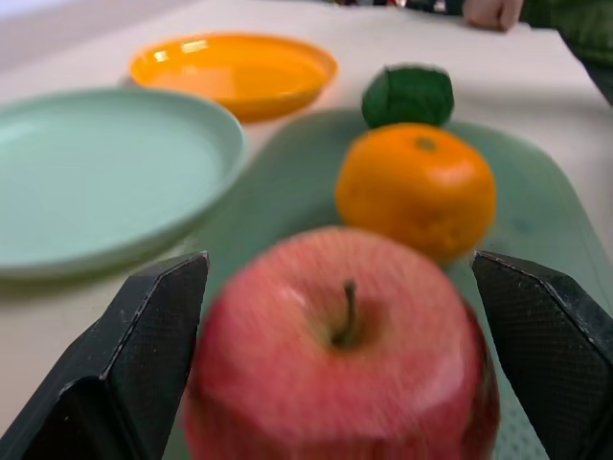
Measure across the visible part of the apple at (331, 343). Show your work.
Real span ≈ 6.2 cm
Endpoints: (198, 343), (486, 343)
Span in pixels = 486 - 198 = 288 px
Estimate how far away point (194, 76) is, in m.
0.38
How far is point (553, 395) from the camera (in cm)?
6.8
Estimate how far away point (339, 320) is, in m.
0.08
